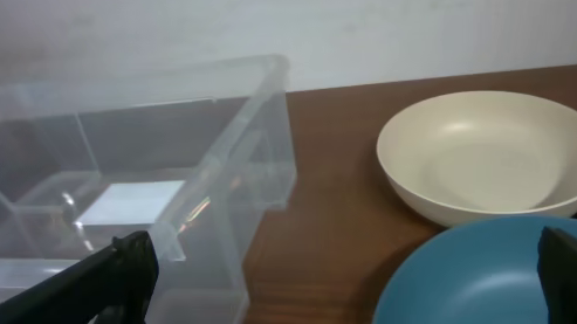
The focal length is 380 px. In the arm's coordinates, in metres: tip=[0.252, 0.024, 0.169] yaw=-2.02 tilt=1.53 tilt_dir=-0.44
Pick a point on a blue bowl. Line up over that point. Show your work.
Blue bowl: at (465, 281)
Where the gripper would land: below the picture
Offset right in the picture ≈ 0.062 m
Offset up in the picture ≈ 0.111 m
Picture right, in the arm's axes = (cos(yaw), sin(yaw)) = (cos(-2.02), sin(-2.02)) = (-0.434, -0.901)
Picture up, in the arm's axes = (-sin(yaw), cos(yaw)) = (0.901, -0.434)
Move = offset right × picture right + offset up × picture up = 0.062 × (-0.434, -0.901) + 0.111 × (0.901, -0.434) = (0.073, -0.104) m
New position = tip + move = (0.252, 0.024) + (0.073, -0.104) = (0.325, -0.080) m
Distance to move = √(0.073² + (-0.104)²) = 0.127 m
Already lined up (within 0.02 m)? 0.127 ≥ 0.02, so no
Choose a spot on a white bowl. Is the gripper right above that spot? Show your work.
White bowl: at (490, 154)
Where the gripper would land: below the picture
Offset right in the picture ≈ 0.134 m
Offset up in the picture ≈ 0.269 m
Picture right, in the arm's axes = (cos(yaw), sin(yaw)) = (cos(-2.02), sin(-2.02)) = (-0.434, -0.901)
Picture up, in the arm's axes = (-sin(yaw), cos(yaw)) = (0.901, -0.434)
Move = offset right × picture right + offset up × picture up = 0.134 × (-0.434, -0.901) + 0.269 × (0.901, -0.434) = (0.184, -0.237) m
New position = tip + move = (0.252, 0.024) + (0.184, -0.237) = (0.436, -0.213) m
Distance to move = √(0.184² + (-0.237)²) = 0.300 m
Lined up (within 0.02 m)? 0.300 ≥ 0.02, so no
